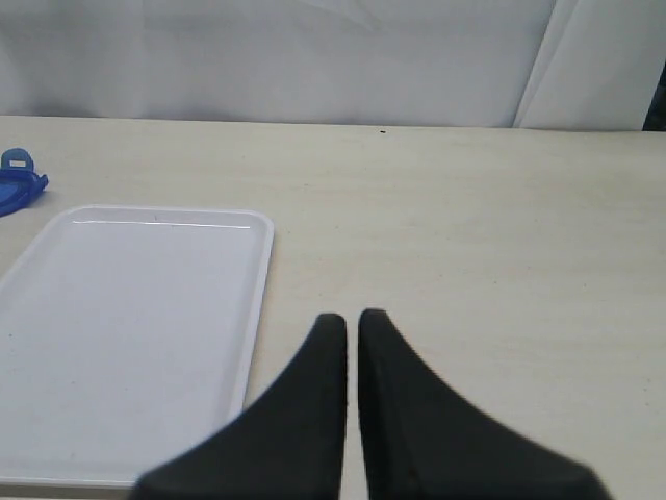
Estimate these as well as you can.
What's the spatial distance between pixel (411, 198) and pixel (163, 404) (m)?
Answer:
0.316 m
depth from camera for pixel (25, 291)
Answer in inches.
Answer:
15.3 in
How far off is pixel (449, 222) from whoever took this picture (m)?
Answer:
0.490 m
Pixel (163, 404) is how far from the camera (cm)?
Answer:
30.7 cm
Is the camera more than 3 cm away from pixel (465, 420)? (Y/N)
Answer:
Y
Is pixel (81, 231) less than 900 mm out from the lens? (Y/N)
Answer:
Y
